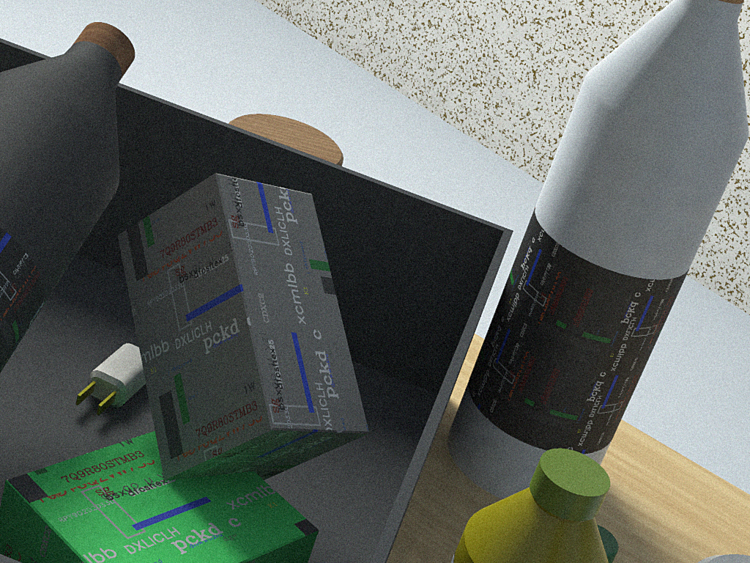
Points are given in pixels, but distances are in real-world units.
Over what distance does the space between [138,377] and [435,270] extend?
0.604 ft

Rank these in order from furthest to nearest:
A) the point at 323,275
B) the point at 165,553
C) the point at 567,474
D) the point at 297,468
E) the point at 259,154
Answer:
the point at 259,154
the point at 297,468
the point at 323,275
the point at 165,553
the point at 567,474

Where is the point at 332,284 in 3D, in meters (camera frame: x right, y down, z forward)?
(-0.021, 0.001, 0.706)

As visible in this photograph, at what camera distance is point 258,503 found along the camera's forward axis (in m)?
0.680

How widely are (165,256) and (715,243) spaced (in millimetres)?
2678

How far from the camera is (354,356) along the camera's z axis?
89.0 cm

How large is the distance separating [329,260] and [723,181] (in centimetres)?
24.3

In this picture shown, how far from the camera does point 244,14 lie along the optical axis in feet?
12.831

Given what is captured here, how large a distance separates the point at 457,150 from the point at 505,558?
2.974m

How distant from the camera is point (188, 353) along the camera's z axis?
0.673 meters

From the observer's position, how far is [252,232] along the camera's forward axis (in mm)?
676

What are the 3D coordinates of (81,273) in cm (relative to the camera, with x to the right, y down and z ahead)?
(-17.8, -0.5, 88.9)

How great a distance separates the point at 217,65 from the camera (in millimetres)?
3555

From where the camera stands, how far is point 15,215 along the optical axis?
64.6cm

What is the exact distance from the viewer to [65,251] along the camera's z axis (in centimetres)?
67.5

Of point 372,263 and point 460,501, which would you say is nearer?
point 460,501
